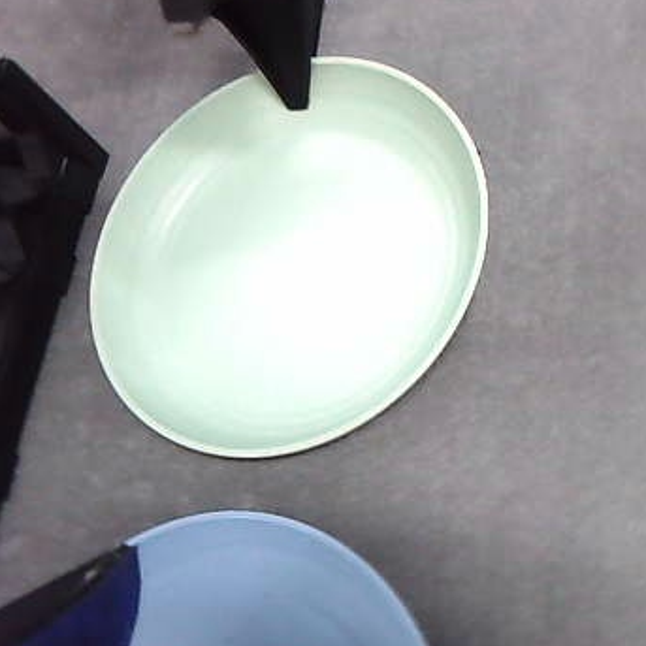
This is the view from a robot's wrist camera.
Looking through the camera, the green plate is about 42.3 centimeters away.
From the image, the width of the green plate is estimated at 20.3 centimeters.
